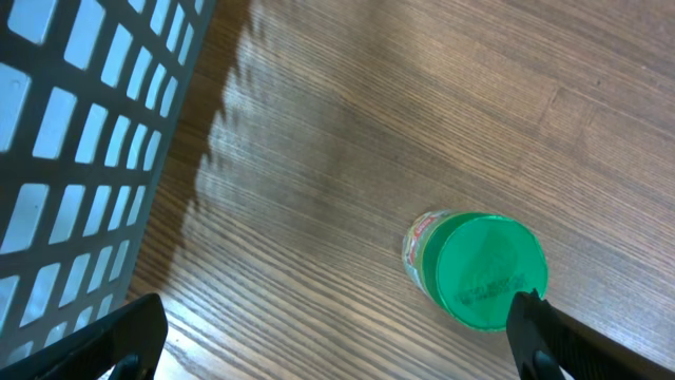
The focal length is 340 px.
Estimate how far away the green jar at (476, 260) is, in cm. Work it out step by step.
True size ≈ 6.2 cm
Opposite edges: (441, 305), (510, 219)
Size in pixels = √((510 − 441)² + (305 − 219)²) = 110 px
Depth = focal length × true size / size in pixels = 340 × 6.2 / 110 = 19.2 cm
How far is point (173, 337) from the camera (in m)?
0.268
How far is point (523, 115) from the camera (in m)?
0.283
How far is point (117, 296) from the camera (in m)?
0.233
